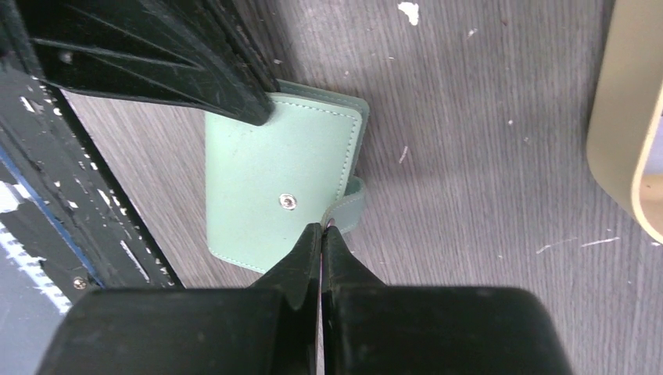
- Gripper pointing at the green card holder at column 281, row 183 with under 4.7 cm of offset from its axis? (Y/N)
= Y.
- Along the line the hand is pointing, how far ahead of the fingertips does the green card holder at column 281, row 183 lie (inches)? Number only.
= 1.1
